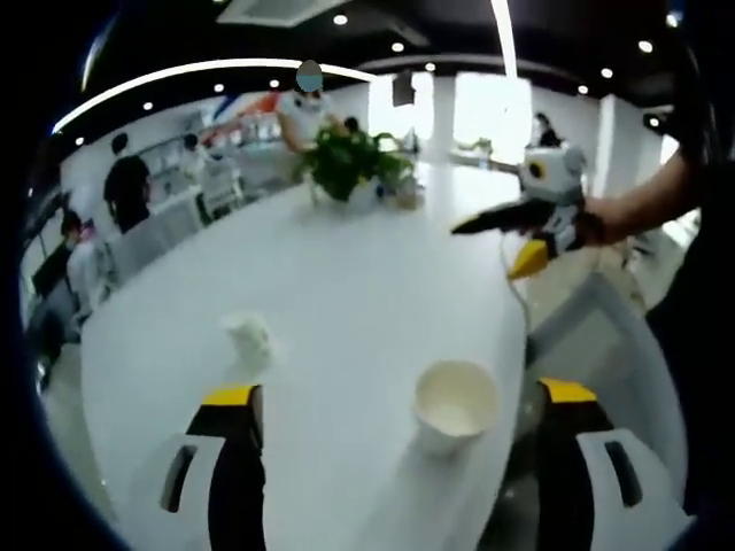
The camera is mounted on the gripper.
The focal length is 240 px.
Estimate how far from the lens the spot at x=532, y=372 is.
[1] 28.1 inches
[2] 42.7 inches
[3] 12.2 inches
[4] 18.5 inches
[3] 12.2 inches
How distant is the spot at x=275, y=199 from the spot at x=416, y=178?
[1] 27.8 inches
[2] 40.5 inches
[3] 19.1 inches
[1] 27.8 inches
What is the distance between the camera and the spot at x=410, y=168?
[1] 57.7 inches
[2] 31.5 inches
[3] 17.2 inches
[2] 31.5 inches
Quick one: depth of the spot at x=376, y=465?
[1] 8.0 inches
[2] 0.8 inches
[3] 3.7 inches
[4] 1.7 inches
[1] 8.0 inches
